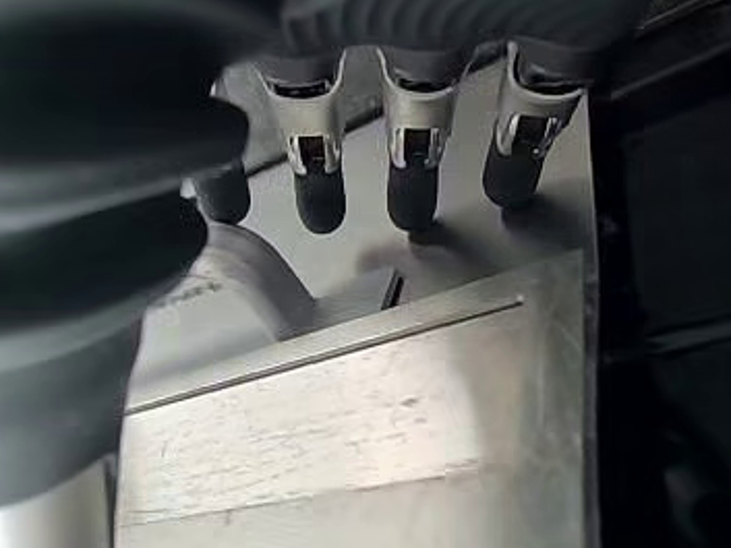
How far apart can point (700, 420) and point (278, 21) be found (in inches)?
3.94

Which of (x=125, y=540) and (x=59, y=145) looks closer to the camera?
(x=59, y=145)

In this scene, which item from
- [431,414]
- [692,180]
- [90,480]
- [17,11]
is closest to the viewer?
[17,11]

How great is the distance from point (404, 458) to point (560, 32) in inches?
2.72

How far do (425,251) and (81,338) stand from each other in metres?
0.125

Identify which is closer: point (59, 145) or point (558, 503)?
point (59, 145)

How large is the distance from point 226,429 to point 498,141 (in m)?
0.088

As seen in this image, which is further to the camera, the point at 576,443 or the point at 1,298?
the point at 576,443

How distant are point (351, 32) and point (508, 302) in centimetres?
6.5

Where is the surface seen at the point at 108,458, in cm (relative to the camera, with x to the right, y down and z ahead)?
(-3.0, 2.2, 7.6)

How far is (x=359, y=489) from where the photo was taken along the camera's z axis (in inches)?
4.23

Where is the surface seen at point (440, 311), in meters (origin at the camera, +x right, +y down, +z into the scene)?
(0.016, 0.008, 0.137)

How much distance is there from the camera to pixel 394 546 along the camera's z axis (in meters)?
0.095

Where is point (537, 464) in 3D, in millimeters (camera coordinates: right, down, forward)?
(25, 28, 96)

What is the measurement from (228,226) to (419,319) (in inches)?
2.20

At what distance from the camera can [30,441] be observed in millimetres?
64

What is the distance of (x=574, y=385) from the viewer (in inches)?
4.12

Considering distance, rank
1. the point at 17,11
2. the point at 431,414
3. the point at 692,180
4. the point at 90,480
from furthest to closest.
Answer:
the point at 692,180 → the point at 431,414 → the point at 90,480 → the point at 17,11

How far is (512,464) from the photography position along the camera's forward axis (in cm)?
9.8

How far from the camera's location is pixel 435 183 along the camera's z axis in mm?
177

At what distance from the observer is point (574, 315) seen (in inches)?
4.57

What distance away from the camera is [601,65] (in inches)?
4.52

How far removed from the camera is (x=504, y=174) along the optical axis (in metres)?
0.162
